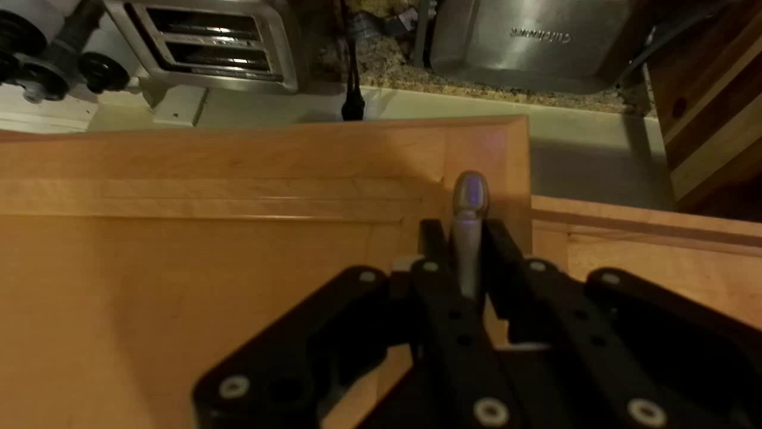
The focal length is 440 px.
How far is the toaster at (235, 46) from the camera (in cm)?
63.1
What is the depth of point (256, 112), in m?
0.74
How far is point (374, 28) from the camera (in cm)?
64.5
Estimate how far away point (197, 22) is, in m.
0.59
